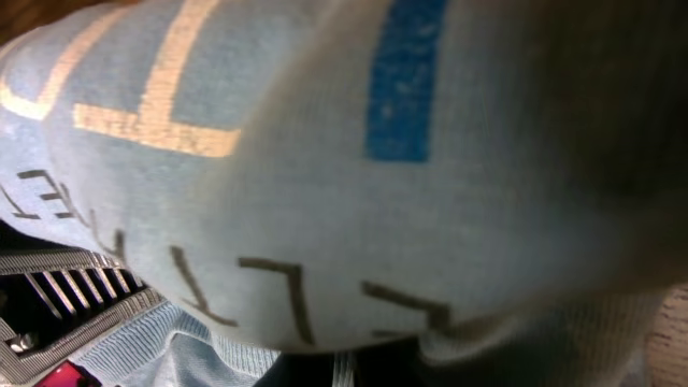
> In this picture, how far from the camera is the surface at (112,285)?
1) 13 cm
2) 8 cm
1)
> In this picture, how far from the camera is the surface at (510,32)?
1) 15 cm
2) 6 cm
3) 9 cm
2)
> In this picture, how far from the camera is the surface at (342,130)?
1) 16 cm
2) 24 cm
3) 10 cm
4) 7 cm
4)
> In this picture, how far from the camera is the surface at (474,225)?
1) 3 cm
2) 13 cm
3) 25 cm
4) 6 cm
4)
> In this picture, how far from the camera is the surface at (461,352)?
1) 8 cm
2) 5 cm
1)
